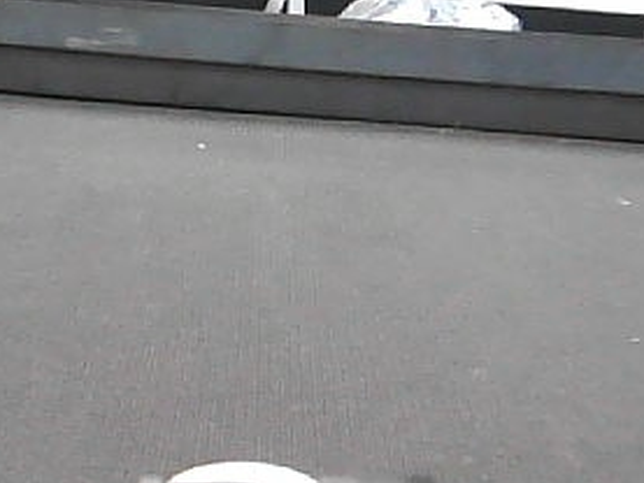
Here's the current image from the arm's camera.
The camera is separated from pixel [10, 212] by 69.7 centimeters.
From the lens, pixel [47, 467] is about 42.9 centimeters away.
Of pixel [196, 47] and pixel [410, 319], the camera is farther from pixel [196, 47].
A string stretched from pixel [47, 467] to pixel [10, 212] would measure 30.0 centimeters.
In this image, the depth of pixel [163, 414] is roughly 47.7 centimeters.
